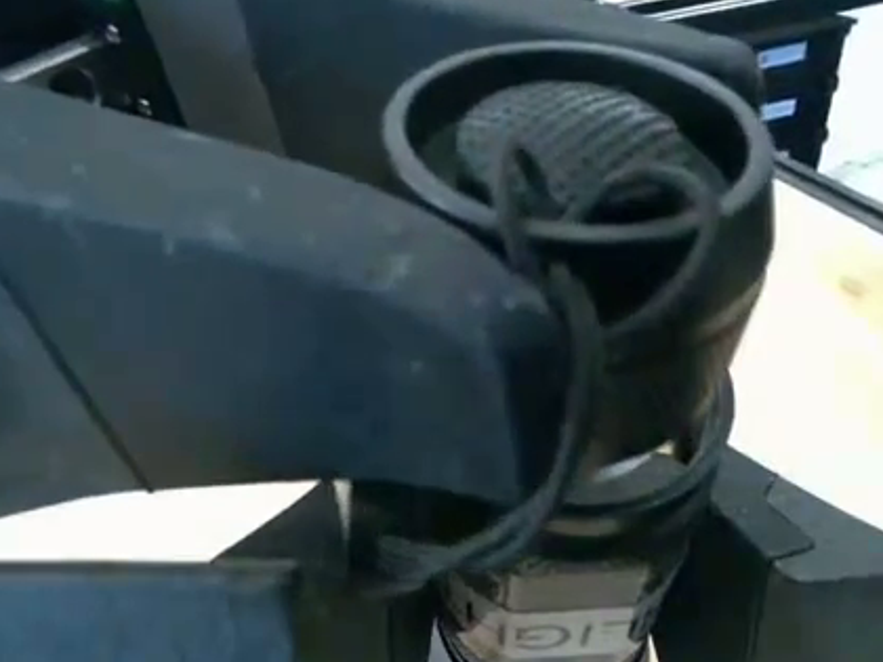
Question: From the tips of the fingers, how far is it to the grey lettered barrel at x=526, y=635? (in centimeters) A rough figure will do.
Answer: 4 centimeters.

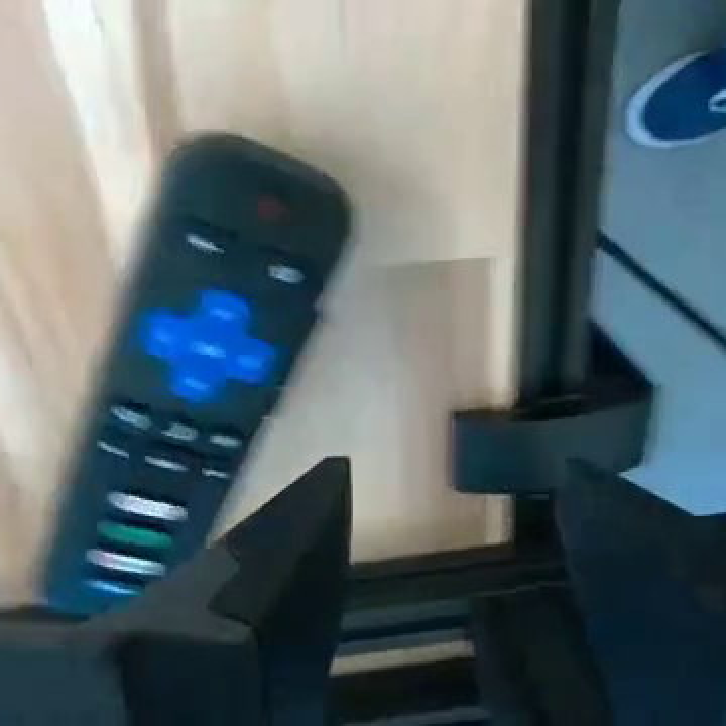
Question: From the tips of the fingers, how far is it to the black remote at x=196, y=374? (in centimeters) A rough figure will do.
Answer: 6 centimeters.

